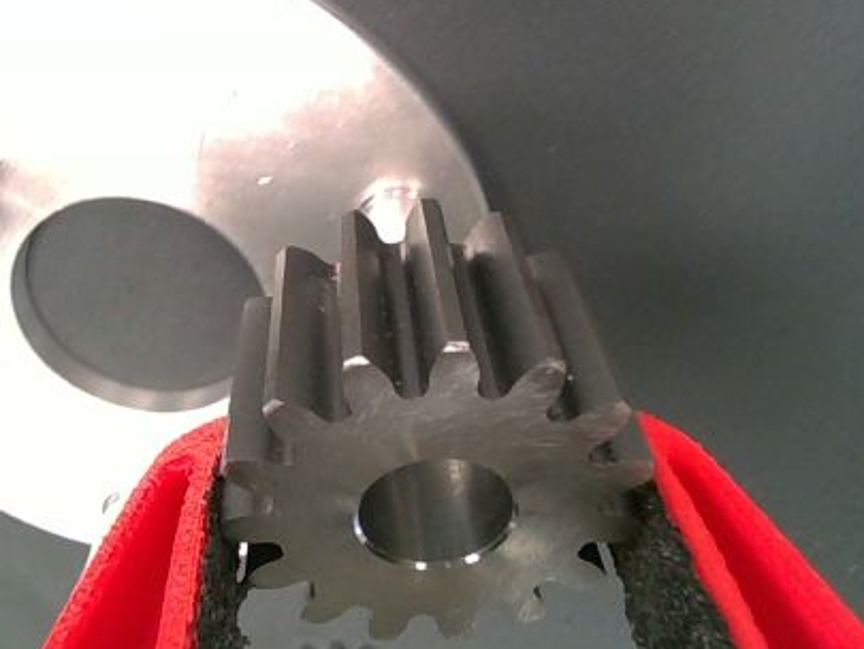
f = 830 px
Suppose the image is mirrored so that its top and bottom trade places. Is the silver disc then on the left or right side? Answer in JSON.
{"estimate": "left"}

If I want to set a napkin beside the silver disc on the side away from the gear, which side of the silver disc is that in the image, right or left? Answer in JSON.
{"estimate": "left"}

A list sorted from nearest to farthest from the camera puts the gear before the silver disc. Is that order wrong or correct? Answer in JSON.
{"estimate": "correct"}

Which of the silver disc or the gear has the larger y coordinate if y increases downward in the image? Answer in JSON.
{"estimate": "the gear"}

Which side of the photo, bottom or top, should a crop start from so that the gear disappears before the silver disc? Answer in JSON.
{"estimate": "bottom"}

